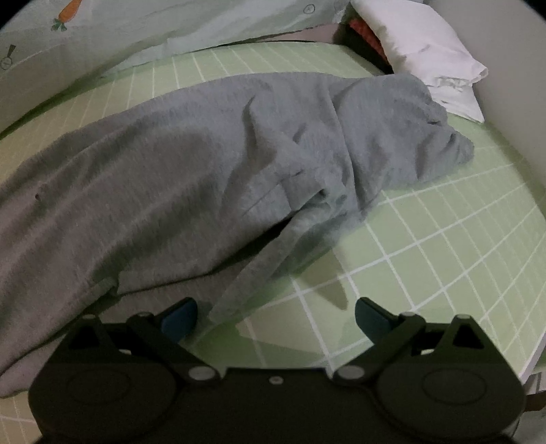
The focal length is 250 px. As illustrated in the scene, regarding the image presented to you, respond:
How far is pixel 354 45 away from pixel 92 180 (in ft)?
1.901

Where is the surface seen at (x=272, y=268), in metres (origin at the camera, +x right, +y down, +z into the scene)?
(-0.004, 0.021, 0.160)

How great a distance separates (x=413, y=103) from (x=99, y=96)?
0.473 metres

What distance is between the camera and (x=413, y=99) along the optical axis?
267 millimetres

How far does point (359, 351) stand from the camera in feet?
0.481

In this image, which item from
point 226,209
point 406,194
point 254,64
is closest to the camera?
point 226,209

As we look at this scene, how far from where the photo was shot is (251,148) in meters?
0.214

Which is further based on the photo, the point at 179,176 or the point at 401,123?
the point at 401,123

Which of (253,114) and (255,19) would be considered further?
(255,19)

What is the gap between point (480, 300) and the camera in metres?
0.169

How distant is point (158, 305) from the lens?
0.482ft

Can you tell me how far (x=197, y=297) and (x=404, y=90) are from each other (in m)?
0.344

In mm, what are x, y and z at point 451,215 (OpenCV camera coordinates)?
(179, -20, 216)

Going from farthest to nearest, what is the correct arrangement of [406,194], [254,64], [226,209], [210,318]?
[254,64], [406,194], [226,209], [210,318]

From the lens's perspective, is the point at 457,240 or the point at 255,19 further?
the point at 255,19

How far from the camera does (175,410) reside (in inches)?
1.56

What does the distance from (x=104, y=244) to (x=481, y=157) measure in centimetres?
49.2

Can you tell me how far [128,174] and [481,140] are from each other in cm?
53.4

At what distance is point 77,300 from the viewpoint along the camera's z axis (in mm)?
135

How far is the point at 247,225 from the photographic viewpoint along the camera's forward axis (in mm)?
162

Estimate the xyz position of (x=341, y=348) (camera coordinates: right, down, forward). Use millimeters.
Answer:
(40, 73, 147)

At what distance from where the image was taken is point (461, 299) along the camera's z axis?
0.556 feet

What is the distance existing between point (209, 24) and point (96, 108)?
253 mm
